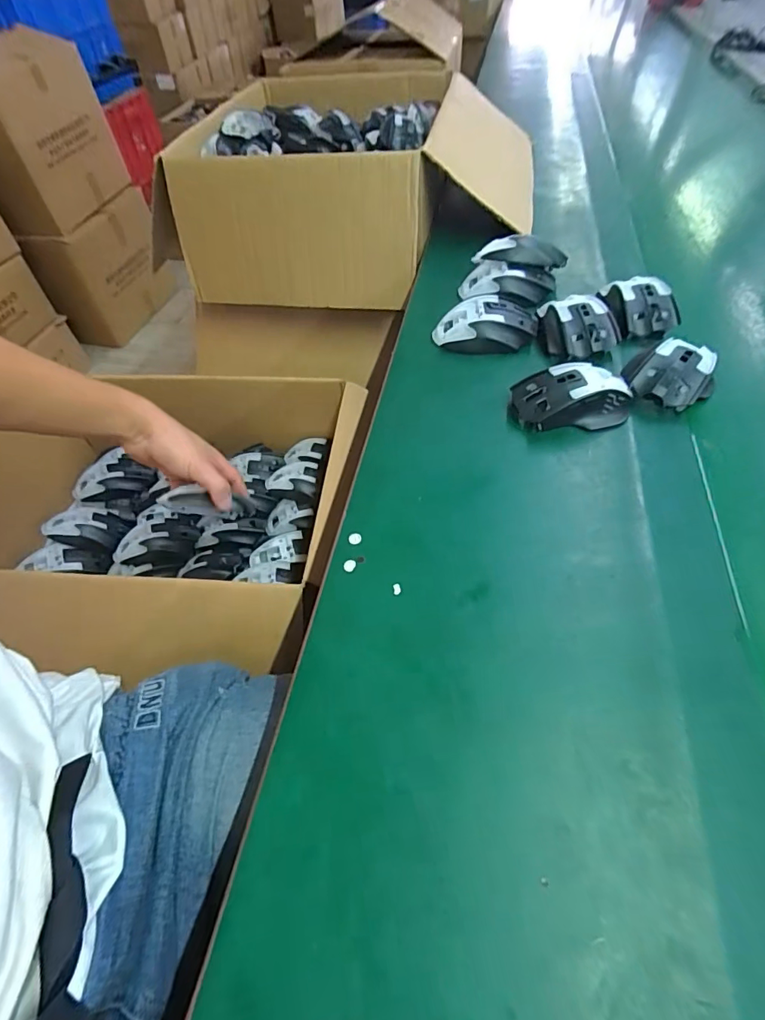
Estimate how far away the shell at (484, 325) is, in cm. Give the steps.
Opposite edges: (432, 331), (537, 331)
Actual size ~ 12.1 cm
Size in the image = 537 - 432 = 105 px
Focal length ~ 470 px
Depth = focal length * actual size / size in the image = 470 * 12.1 / 105 = 54.2 cm
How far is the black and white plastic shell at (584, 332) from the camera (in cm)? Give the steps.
Opposite edges: (537, 329), (619, 329)
Actual size ~ 9.0 cm
Size in the image = 619 - 537 = 82 px
Depth = focal length * actual size / size in the image = 470 * 9.0 / 82 = 51.6 cm
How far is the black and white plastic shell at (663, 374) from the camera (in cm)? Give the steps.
Opposite edges: (621, 373), (714, 373)
Actual size ~ 9.0 cm
Size in the image = 714 - 621 = 93 px
Depth = focal length * actual size / size in the image = 470 * 9.0 / 93 = 45.5 cm
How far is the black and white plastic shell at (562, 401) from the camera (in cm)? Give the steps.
Opposite edges: (509, 396), (633, 396)
Actual size ~ 12.1 cm
Size in the image = 633 - 509 = 124 px
Depth = focal length * actual size / size in the image = 470 * 12.1 / 124 = 45.9 cm
